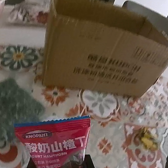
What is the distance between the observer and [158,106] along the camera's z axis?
1.226 ft

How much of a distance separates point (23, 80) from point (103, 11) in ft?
0.772

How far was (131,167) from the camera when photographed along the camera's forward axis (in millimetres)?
244

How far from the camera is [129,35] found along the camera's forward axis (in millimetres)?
226

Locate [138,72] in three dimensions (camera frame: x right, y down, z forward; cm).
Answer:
(10.5, -2.5, 28.9)

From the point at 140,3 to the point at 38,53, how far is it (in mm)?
1386

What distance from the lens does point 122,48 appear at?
245 millimetres

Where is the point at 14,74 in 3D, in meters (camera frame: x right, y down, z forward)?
(-0.143, -0.025, 0.304)

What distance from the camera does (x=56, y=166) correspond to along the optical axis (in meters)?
0.091

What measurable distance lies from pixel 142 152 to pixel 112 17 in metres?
0.302

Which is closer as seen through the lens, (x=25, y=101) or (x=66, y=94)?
(x=25, y=101)

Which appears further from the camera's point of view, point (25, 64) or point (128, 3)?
point (128, 3)

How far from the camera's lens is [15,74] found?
0.305 metres

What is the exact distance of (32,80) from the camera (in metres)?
0.307

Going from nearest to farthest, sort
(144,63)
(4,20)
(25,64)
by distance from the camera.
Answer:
(144,63)
(25,64)
(4,20)

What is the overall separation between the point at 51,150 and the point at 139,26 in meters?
0.373

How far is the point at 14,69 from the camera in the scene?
1.034 feet

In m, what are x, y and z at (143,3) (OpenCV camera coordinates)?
(0.598, -0.820, 1.326)

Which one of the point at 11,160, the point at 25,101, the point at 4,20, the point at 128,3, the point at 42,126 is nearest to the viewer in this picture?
the point at 42,126

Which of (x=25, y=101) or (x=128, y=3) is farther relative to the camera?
(x=128, y=3)

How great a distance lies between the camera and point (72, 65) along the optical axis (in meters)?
0.266

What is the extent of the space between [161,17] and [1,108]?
0.864 meters

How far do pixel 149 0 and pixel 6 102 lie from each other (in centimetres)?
158.5
